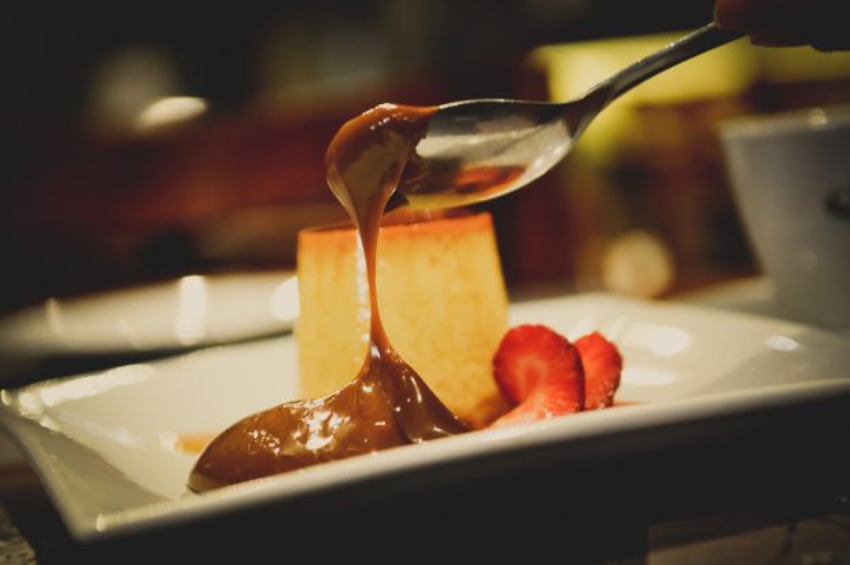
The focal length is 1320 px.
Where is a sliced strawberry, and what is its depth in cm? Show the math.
Position in the image: (538, 373)
Opposite edges: (520, 325), (553, 416)
Size in the image = sqrt((553 - 520)^2 + (416 - 325)^2) = 97 px
Actual size: about 2.8 cm
Distance from the camera = focal length * actual size / size in the image = 1320 * 2.8 / 97 = 38.1 cm
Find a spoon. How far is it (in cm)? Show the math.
Position in the image: (520, 133)
Opposite edges: (388, 205), (739, 34)
Size in the image = sqrt((739 - 388)^2 + (205 - 34)^2) = 390 px
Actual size: about 11.3 cm
Distance from the camera = focal length * actual size / size in the image = 1320 * 11.3 / 390 = 38.2 cm
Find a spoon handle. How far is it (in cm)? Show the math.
Position in the image: (661, 62)
Opposite edges: (587, 96), (736, 32)
Size in the image = sqrt((736 - 587)^2 + (96 - 32)^2) = 162 px
Actual size: about 4.7 cm
Distance from the camera = focal length * actual size / size in the image = 1320 * 4.7 / 162 = 38.3 cm
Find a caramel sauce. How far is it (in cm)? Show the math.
Position in the image: (381, 370)
Opposite edges: (310, 464), (406, 107)
Size in the image = sqrt((406 - 310)^2 + (464 - 107)^2) = 370 px
Actual size: about 10.0 cm
Distance from the camera = focal length * actual size / size in the image = 1320 * 10.0 / 370 = 35.7 cm
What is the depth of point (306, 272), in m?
0.443
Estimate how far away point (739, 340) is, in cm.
43.3
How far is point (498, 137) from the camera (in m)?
0.382
